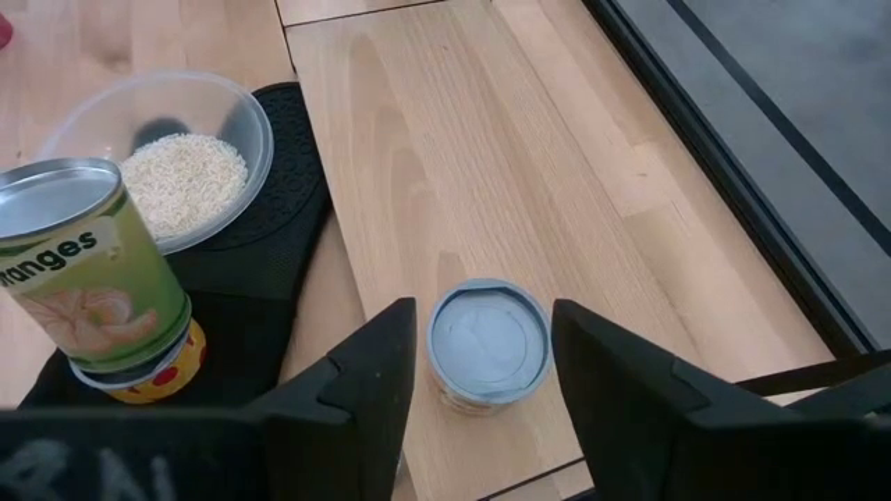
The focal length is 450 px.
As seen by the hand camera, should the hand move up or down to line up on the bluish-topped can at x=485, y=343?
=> down
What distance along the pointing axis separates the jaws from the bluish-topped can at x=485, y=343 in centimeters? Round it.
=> 10
